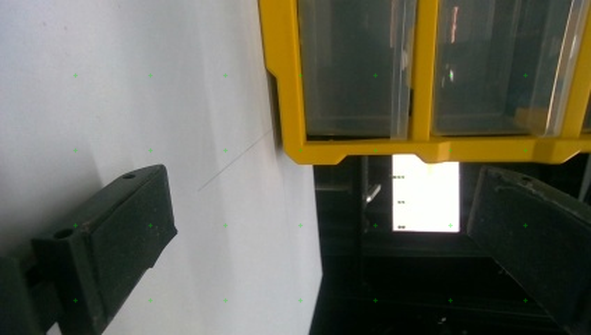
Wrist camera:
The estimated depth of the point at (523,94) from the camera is 0.204 m.
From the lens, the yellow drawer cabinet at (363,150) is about 0.230 m away.
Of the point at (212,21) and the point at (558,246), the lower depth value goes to the point at (558,246).
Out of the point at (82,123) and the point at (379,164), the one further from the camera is the point at (379,164).
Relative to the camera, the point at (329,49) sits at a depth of 0.222 m.
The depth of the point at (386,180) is 1.646 m.
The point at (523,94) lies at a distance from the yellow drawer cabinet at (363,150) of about 0.113 m.
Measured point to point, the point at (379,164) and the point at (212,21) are 1.592 m apart.
